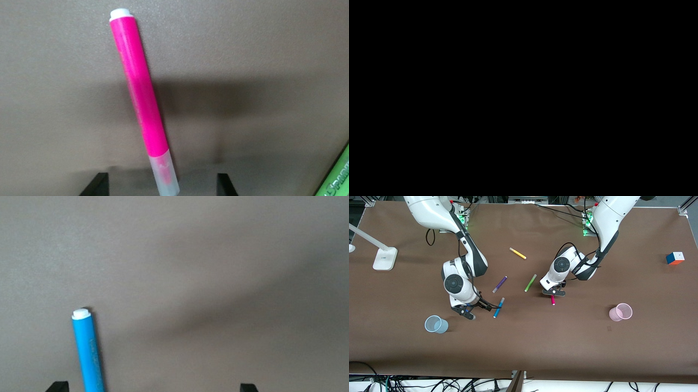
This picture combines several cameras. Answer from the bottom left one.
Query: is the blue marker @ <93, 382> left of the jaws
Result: Yes
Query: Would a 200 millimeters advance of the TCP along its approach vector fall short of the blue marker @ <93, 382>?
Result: No
